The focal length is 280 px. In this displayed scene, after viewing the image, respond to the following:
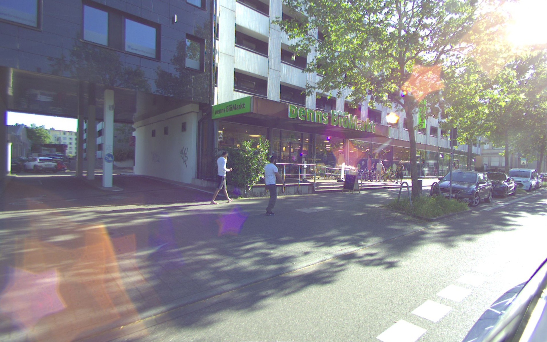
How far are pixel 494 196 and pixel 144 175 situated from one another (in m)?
21.7

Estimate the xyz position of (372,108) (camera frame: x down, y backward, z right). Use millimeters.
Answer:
(-6277, -31233, 11327)

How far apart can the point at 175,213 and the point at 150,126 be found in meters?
14.7

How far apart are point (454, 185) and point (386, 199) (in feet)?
9.65

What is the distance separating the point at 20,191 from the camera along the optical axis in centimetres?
1128

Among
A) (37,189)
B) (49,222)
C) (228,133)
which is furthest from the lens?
(228,133)

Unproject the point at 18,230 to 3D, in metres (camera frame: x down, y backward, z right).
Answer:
(1.16, -5.48, -4.87)

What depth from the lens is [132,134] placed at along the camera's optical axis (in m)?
25.3

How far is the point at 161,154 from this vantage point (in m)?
18.5

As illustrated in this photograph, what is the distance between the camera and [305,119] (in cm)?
1422

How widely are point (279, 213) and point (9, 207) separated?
737cm

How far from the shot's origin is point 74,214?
7.06 m

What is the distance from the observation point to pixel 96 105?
53.6 feet

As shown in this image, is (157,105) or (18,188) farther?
(157,105)

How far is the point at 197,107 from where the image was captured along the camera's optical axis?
15019 millimetres

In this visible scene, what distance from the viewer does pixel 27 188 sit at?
12.1 metres

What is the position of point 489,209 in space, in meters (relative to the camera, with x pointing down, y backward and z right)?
(1.56, -11.08, 8.59)

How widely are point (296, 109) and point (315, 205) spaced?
5.42m

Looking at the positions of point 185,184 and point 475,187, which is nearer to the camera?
point 475,187

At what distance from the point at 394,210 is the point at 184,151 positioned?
1122 cm

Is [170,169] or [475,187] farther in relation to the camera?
[170,169]

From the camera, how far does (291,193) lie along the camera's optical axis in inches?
520

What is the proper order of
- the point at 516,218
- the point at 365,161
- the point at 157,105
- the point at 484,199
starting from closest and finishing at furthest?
the point at 516,218
the point at 484,199
the point at 157,105
the point at 365,161
